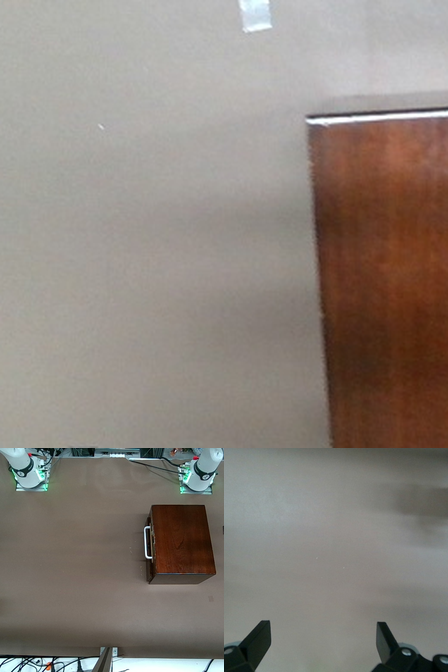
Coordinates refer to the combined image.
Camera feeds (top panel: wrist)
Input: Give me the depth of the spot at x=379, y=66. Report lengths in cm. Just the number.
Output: 53.9
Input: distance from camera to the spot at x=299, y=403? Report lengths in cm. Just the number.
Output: 62.2
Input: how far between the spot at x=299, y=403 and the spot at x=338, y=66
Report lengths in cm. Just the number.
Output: 30.9
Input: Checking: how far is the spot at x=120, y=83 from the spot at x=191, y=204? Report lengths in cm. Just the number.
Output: 11.9
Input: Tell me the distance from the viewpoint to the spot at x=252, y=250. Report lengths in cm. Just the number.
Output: 59.8
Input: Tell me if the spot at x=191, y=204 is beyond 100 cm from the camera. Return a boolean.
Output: false
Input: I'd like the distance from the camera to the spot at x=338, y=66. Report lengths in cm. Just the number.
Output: 54.6
